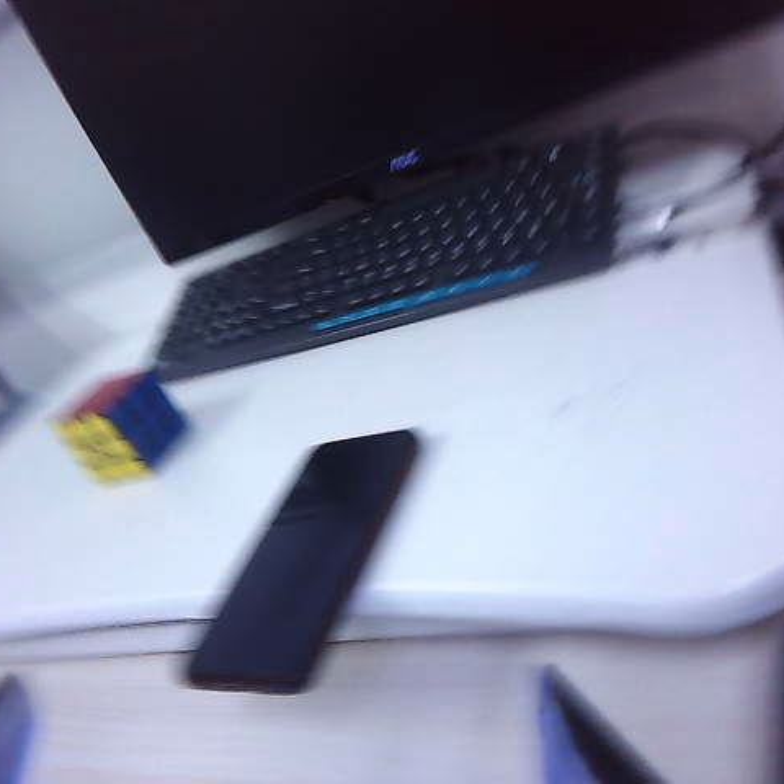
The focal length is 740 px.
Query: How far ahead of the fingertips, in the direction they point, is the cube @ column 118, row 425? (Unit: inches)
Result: Roughly 13.8 inches ahead of the tips.
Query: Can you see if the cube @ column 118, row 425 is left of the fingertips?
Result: Yes
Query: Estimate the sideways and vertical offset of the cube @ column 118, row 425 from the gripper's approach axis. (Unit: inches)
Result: It's 6.3 inches left and 8.0 inches down.
